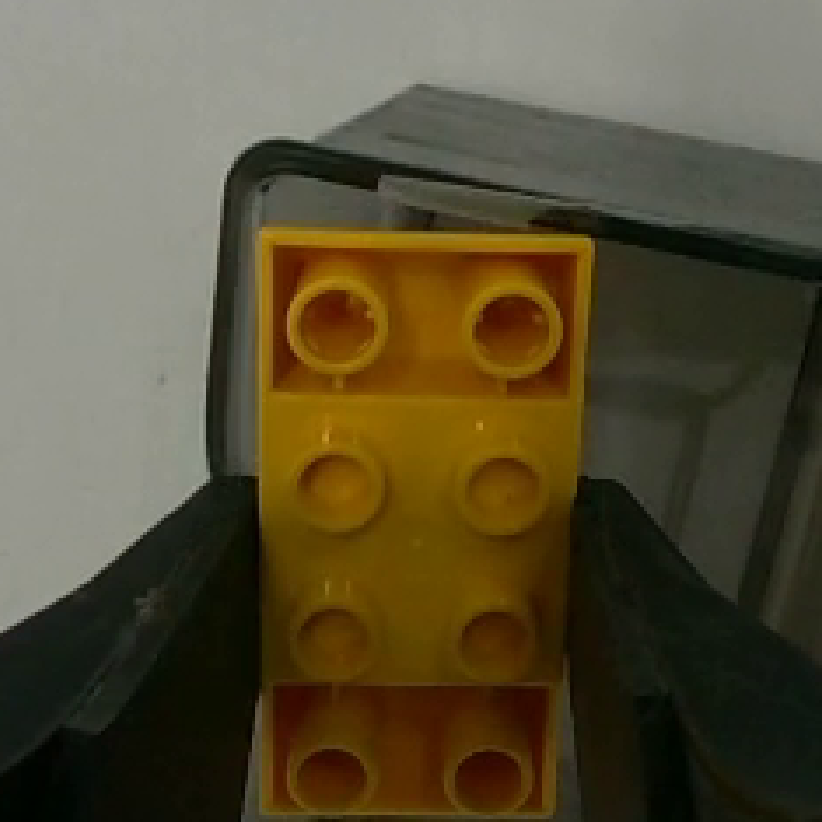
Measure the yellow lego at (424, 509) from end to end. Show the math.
True span ≈ 5.9 cm
Opposite edges: (424, 236), (424, 813)
Span in pixels = 813 - 236 = 577 px
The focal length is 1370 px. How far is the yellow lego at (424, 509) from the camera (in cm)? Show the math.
Distance = focal length * true span / span in pixels = 1370 * 5.9 / 577 = 14.0 cm
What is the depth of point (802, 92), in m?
0.190
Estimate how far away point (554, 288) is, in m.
0.135
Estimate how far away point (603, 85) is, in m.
0.194
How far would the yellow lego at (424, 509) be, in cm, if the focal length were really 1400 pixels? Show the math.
Distance = focal length * true span / span in pixels = 1400 * 5.9 / 577 = 14.3 cm
